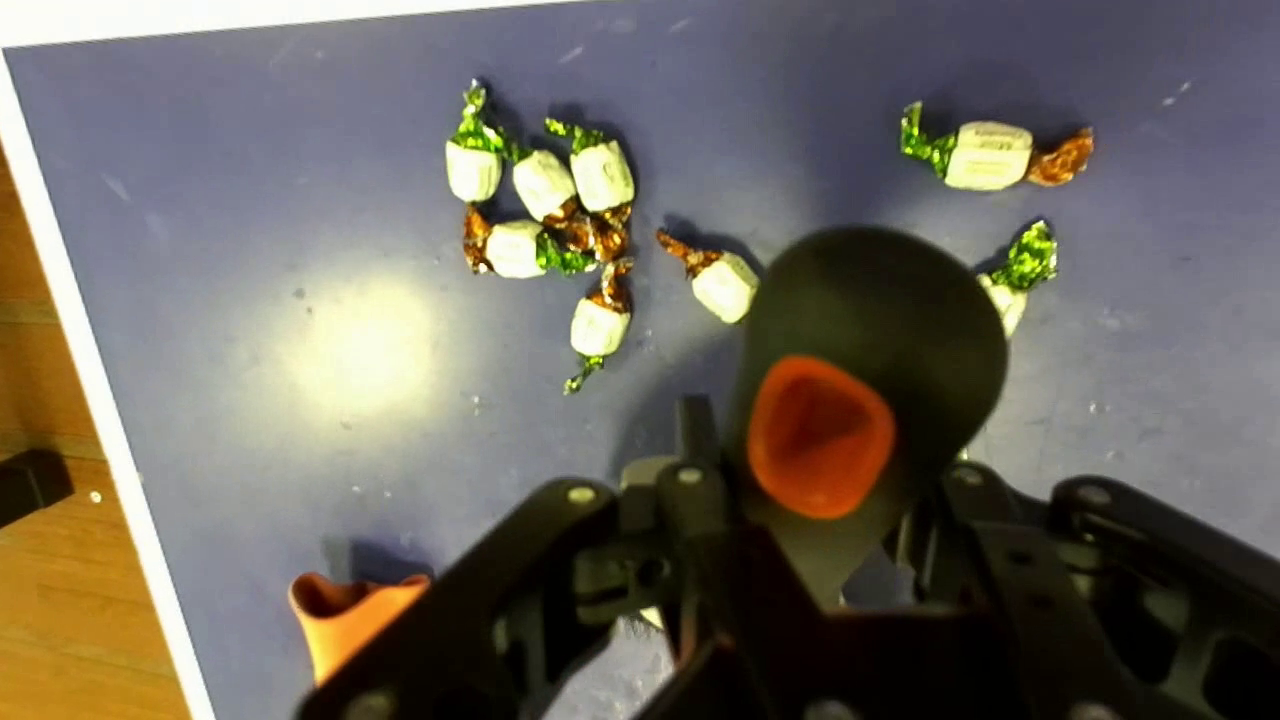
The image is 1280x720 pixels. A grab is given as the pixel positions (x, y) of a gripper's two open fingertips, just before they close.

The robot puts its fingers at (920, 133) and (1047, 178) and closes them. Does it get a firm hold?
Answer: No

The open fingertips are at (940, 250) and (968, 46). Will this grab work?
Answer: Yes

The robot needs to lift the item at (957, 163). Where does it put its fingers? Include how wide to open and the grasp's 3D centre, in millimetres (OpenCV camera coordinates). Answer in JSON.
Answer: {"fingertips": [[980, 218], [1006, 87]], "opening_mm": 41, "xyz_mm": [114, -68, 241]}

